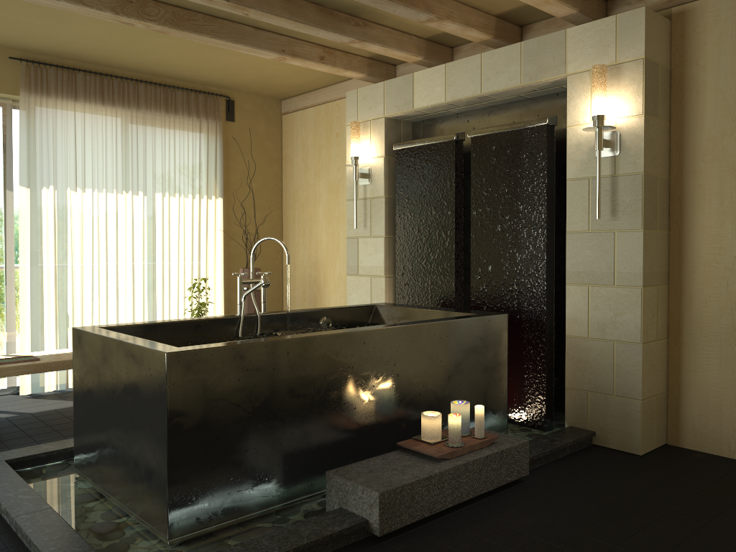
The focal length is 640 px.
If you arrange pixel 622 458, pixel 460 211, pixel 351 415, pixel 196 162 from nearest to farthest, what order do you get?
pixel 351 415 < pixel 622 458 < pixel 460 211 < pixel 196 162

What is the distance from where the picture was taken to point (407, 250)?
4.78 meters

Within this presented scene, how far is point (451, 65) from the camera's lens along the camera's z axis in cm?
441

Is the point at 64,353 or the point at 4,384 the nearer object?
the point at 64,353

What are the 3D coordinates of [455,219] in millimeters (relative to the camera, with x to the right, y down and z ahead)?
(608, -325, 4435)

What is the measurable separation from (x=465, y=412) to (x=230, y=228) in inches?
146

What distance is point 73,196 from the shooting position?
5.12 metres

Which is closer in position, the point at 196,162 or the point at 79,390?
the point at 79,390

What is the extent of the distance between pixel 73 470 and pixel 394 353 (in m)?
1.74

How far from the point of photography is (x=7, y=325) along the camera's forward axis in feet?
16.4

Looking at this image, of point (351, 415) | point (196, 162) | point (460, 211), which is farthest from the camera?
point (196, 162)

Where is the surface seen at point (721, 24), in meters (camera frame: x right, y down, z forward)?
(1.90, -1.30, 3.43)

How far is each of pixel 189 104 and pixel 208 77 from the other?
331 mm

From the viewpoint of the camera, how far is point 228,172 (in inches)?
240

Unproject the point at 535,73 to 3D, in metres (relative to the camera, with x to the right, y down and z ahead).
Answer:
(1.03, -1.18, 3.92)

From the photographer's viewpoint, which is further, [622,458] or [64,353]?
[64,353]

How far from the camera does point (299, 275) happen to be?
6.33 metres

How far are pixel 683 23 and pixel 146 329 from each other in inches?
133

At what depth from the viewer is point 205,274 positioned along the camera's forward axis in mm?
5922

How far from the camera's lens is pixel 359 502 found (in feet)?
8.25

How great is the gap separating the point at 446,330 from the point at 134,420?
1625mm

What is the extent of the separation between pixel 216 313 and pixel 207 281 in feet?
1.06

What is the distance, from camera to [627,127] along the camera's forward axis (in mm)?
3493
